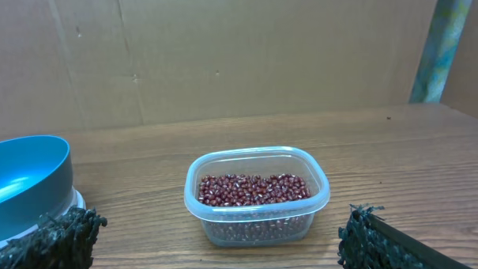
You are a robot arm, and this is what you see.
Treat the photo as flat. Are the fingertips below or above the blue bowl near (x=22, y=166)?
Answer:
In the photo, the fingertips are below the blue bowl near (x=22, y=166).
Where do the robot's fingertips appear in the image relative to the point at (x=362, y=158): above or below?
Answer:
The robot's fingertips appear below the point at (x=362, y=158) in the image.
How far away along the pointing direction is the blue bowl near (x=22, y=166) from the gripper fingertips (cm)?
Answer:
About 23.9 centimetres, forward only.
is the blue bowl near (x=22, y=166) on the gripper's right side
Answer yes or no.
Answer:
No.
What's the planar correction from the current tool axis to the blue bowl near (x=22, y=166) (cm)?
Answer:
It's 29.3 centimetres to the left and 13.3 centimetres down.
